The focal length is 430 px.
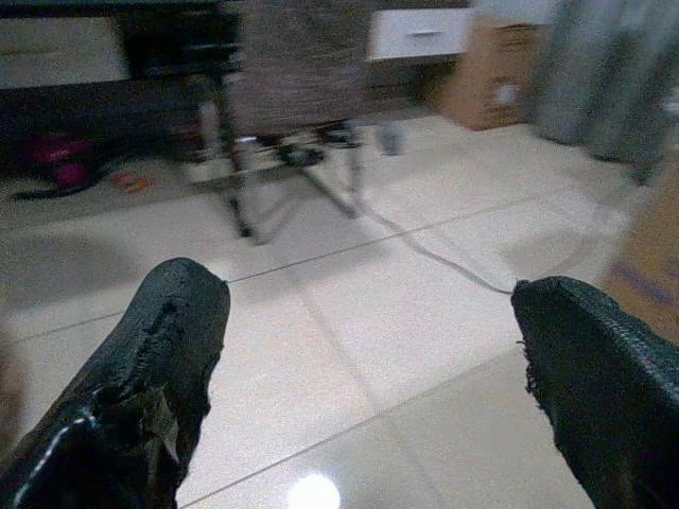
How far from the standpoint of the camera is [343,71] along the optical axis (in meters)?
1.10

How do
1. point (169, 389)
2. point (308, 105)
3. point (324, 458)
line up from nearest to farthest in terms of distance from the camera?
point (169, 389)
point (324, 458)
point (308, 105)

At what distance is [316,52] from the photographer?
1.03 m

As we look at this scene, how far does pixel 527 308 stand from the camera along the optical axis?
9.5cm

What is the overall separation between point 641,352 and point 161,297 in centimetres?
7.9

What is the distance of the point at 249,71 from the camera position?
1.01m

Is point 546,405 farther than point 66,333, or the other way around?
point 66,333

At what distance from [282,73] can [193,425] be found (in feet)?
3.53

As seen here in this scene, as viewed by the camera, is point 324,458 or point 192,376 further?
point 324,458

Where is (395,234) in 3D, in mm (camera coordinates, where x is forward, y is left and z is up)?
(1396, -176, 57)

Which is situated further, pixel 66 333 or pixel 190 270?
pixel 66 333

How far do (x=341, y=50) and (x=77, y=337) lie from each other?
0.94 m

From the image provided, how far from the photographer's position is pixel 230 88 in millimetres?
1023

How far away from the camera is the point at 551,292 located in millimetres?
87

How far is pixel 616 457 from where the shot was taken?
6.8 centimetres

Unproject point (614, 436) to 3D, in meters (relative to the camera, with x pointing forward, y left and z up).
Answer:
(0.069, -0.044, -0.029)

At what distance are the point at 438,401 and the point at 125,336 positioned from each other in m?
0.96

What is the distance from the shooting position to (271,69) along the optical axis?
3.343 ft

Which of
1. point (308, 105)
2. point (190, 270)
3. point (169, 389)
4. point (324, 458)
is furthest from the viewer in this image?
point (308, 105)

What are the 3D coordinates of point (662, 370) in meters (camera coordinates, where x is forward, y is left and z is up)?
(0.063, -0.047, -0.017)

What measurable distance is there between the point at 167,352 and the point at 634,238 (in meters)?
1.06

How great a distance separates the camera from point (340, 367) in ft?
3.28

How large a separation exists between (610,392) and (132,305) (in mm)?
82
